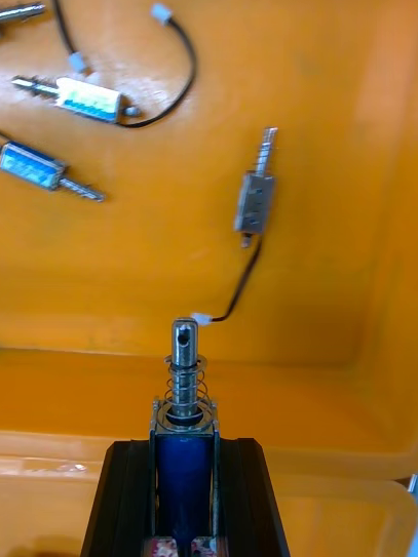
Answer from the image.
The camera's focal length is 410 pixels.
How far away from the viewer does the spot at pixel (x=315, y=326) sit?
24.4 centimeters.
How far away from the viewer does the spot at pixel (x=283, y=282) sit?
23.3 centimeters.
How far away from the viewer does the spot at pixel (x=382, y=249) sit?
22.7 centimeters.
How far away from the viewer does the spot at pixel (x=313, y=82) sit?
19.8 centimeters.
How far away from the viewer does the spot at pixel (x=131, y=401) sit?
21.2 centimeters.
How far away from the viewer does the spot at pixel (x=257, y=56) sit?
19.3 centimeters.
